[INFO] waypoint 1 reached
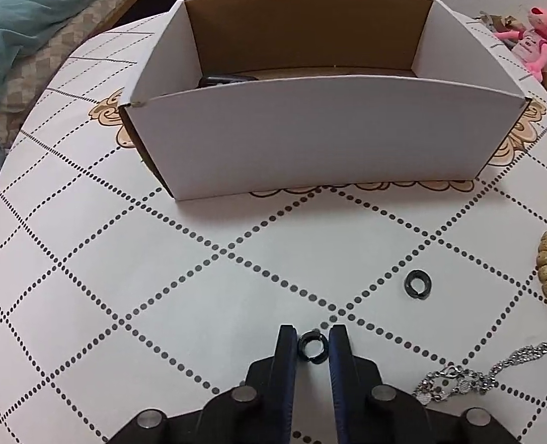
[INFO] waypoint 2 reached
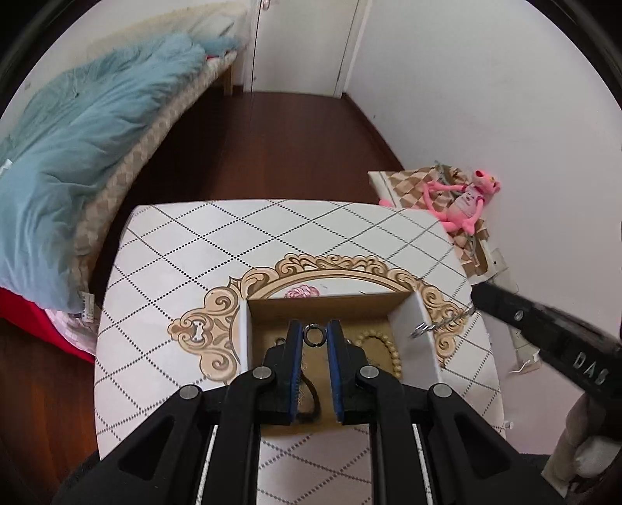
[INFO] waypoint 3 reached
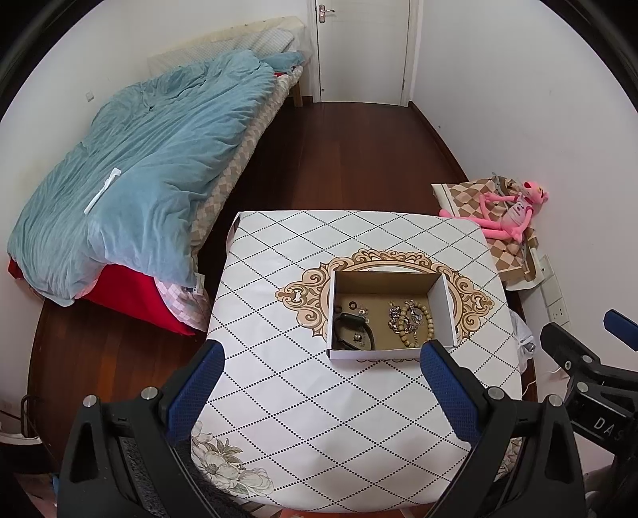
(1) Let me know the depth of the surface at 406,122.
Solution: 1720 millimetres
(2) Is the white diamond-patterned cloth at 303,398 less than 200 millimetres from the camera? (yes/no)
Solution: no
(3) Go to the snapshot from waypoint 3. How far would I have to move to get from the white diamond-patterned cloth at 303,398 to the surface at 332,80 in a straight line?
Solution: 2417 millimetres
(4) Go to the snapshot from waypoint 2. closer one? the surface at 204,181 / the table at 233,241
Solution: the table at 233,241
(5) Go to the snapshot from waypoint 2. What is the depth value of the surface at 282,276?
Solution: 299 millimetres
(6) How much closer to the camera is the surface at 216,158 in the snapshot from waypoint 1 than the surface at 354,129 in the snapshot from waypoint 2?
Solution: 1397 millimetres
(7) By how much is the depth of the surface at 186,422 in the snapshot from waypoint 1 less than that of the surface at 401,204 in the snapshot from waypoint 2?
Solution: 695 millimetres
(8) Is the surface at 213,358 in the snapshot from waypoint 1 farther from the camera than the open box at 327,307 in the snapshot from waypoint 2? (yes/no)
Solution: no
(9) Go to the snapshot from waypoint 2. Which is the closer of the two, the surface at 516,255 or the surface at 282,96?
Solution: the surface at 516,255
